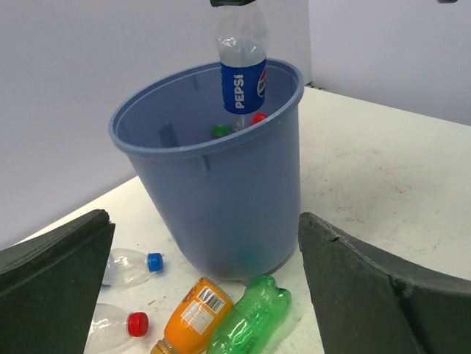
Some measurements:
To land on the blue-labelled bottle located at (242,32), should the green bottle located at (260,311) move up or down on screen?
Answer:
up
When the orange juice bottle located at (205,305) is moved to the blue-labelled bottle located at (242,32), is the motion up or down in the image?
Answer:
up
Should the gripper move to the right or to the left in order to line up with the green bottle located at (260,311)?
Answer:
right
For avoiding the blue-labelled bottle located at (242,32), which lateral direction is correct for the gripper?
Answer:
left
